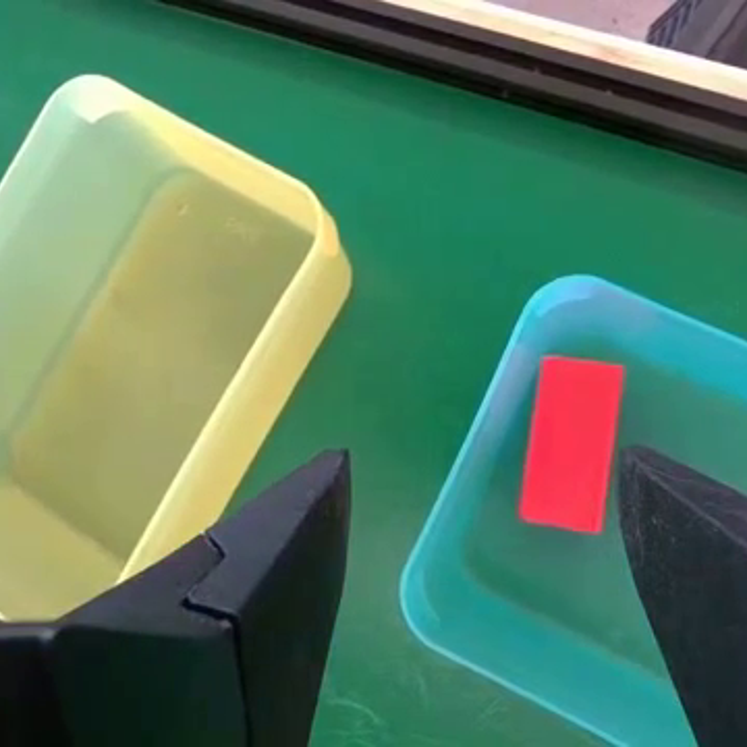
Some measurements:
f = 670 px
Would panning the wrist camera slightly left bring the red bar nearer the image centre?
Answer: No
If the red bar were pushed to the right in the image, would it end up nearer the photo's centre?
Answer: No
